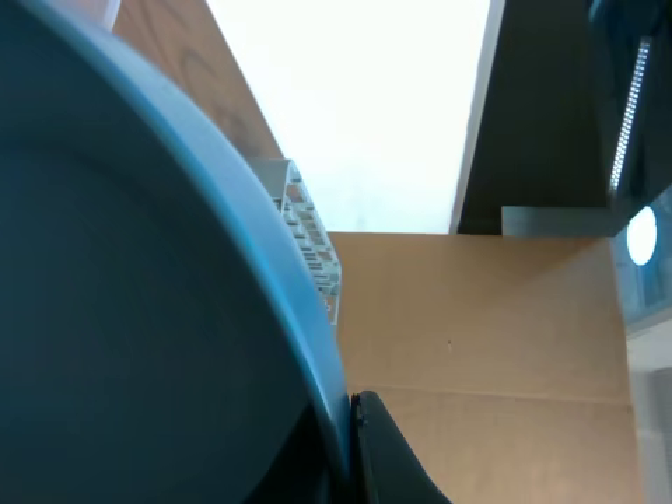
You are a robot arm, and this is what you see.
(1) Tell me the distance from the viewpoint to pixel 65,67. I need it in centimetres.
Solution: It's roughly 9.2 centimetres from the lens.
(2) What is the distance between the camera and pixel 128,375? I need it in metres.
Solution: The depth is 0.125 metres.
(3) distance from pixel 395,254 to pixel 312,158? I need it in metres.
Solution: It's about 0.428 metres.
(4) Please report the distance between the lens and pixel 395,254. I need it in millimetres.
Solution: Approximately 1245 millimetres.
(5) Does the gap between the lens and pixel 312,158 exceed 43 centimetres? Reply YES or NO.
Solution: YES
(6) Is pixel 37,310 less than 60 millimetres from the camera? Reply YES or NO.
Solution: NO
